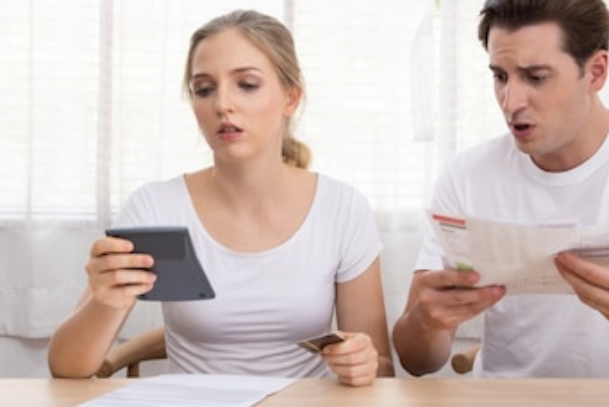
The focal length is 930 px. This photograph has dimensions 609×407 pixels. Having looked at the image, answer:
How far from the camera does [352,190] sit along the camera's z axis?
2.15 meters

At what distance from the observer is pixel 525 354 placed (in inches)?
79.0

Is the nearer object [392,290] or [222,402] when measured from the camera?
[222,402]

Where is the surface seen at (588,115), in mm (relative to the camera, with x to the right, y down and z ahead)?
(620, -193, 1995)

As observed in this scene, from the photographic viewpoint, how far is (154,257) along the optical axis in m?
1.61

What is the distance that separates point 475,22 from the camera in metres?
3.00

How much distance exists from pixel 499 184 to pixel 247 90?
1.98 ft

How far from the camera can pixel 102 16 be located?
3.03m

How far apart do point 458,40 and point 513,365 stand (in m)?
1.30

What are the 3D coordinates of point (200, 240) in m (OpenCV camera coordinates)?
(-0.22, 0.08, 2.02)

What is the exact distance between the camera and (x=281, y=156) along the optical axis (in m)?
2.20

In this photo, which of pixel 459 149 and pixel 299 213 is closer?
pixel 299 213

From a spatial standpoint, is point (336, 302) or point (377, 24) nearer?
point (336, 302)

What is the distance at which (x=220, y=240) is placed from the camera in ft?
6.66

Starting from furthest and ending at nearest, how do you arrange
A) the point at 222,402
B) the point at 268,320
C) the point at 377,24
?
the point at 377,24
the point at 268,320
the point at 222,402

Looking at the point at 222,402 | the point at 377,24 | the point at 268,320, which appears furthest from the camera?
the point at 377,24

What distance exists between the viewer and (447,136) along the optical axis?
299 centimetres

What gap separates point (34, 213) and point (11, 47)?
54 centimetres

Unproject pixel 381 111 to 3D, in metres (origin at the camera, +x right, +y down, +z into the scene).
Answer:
(0.25, -0.30, 3.02)

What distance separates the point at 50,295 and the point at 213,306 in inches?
49.1

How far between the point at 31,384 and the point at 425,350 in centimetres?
77

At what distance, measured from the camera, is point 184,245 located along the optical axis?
1.56m

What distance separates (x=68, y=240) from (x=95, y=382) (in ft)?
4.71
